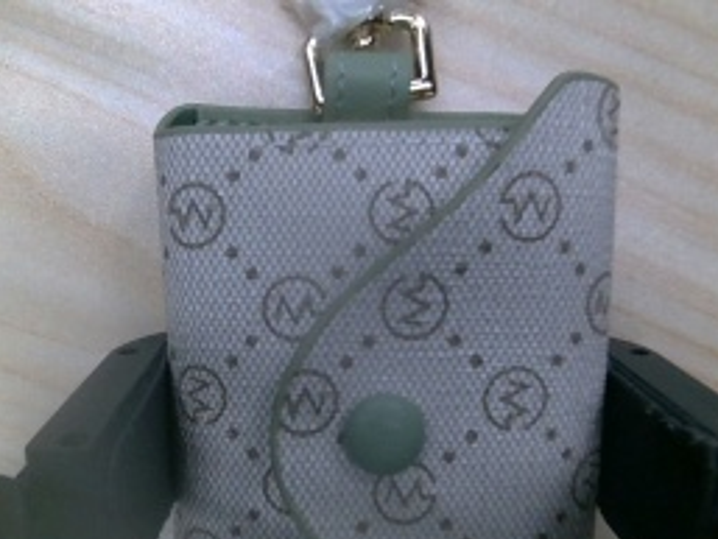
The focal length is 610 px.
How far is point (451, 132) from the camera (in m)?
0.08
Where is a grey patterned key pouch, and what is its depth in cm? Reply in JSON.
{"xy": [386, 420], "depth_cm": 7.6}
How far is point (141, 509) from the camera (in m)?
0.07
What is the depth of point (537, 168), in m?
0.07
